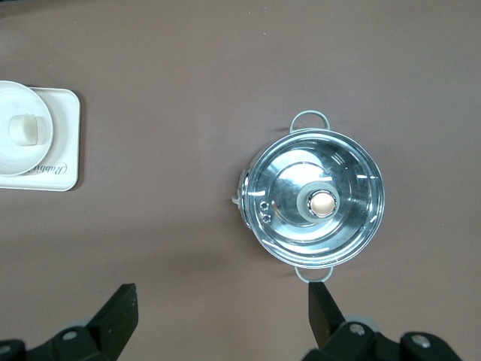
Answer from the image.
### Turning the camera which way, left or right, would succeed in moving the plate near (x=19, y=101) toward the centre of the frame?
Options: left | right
left

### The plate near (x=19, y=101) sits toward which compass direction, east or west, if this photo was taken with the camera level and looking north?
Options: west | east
west

